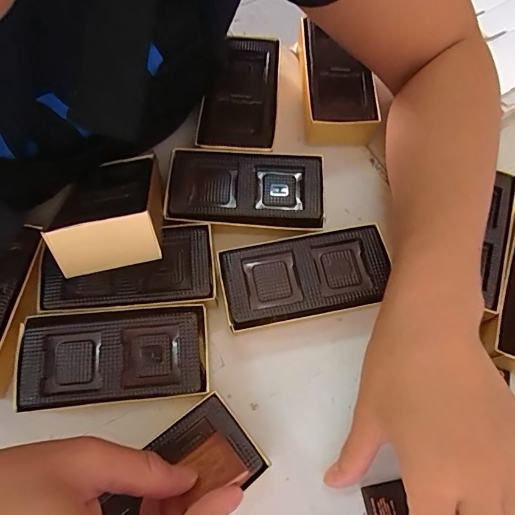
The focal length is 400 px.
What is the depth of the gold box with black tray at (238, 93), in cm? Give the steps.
Edges: (237, 36), (237, 149)
Actual size ≈ 9.5 cm
Apparent size = 149 - 36 = 113 px
Distance from the camera = focal length × actual size / apparent size = 400 × 9.5 / 113 = 33.6 cm
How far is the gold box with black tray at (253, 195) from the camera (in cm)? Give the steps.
Edges: (167, 184), (323, 194)
Actual size ≈ 11.9 cm
Apparent size = √((323 - 167)² + (194 - 184)²) = 156 px
Distance from the camera = focal length × actual size / apparent size = 400 × 11.9 / 156 = 30.5 cm
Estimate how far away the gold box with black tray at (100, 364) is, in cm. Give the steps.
Edges: (15, 364), (207, 349)
Actual size ≈ 12.6 cm
Apparent size = √((207 - 15)² + (364 - 349)²) = 193 px
Distance from the camera = focal length × actual size / apparent size = 400 × 12.6 / 193 = 26.1 cm
